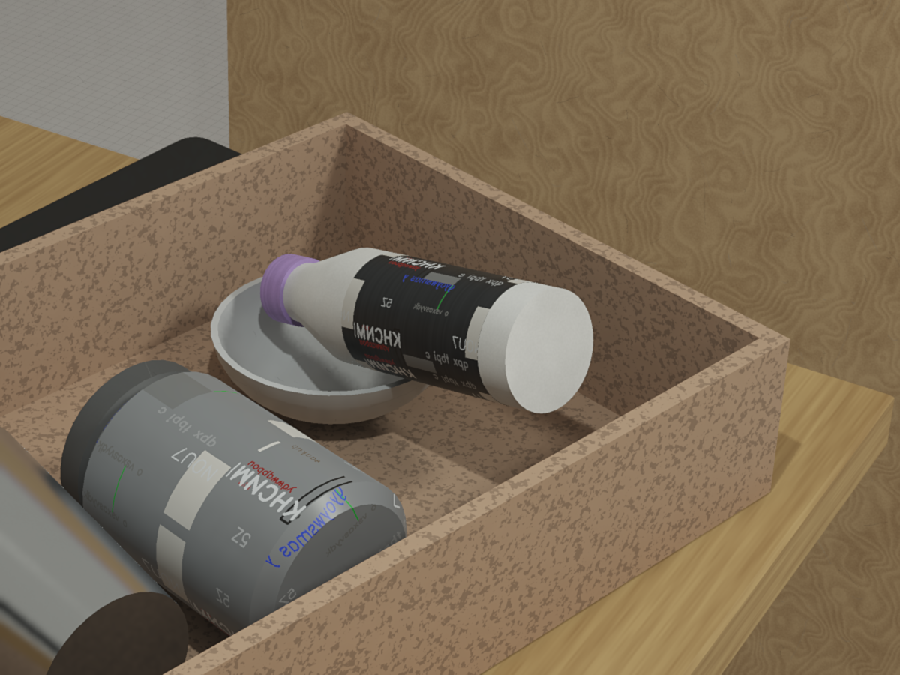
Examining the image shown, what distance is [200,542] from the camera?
84.7 cm

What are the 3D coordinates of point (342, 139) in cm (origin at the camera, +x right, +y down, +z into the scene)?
(-4.9, -9.0, 108.8)

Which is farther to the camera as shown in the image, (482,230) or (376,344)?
(482,230)

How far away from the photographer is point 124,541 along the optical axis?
880 mm

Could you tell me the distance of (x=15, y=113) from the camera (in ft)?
9.20

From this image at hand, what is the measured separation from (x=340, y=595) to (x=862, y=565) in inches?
27.54

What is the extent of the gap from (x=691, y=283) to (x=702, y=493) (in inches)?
18.42

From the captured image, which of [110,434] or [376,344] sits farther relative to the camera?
[376,344]

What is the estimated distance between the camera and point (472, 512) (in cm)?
83.9

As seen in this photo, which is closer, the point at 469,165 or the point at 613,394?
the point at 613,394

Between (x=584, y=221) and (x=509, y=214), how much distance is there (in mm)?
396

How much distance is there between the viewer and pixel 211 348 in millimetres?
1055

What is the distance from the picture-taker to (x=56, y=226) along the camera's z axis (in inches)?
45.18

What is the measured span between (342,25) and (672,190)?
0.752ft

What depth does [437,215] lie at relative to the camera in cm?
106.1

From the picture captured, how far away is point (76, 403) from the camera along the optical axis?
1015 millimetres

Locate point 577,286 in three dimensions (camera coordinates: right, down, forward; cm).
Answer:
(5.4, -2.2, 101.0)

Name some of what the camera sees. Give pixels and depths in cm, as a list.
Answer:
- jar (220, 493): 84.8 cm
